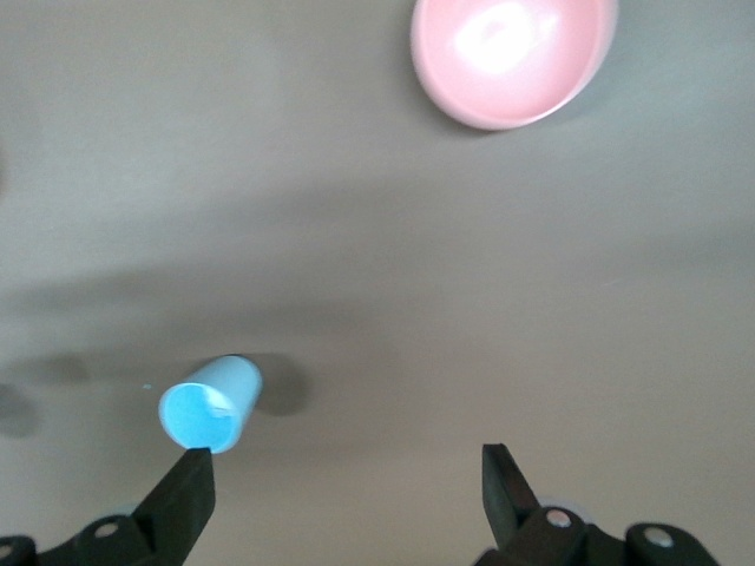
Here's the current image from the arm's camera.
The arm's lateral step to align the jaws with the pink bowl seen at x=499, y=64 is 10.9 cm right.
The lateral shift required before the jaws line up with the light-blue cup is 15.6 cm left.
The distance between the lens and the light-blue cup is 44.1 cm.
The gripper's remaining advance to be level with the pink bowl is 22.7 cm.
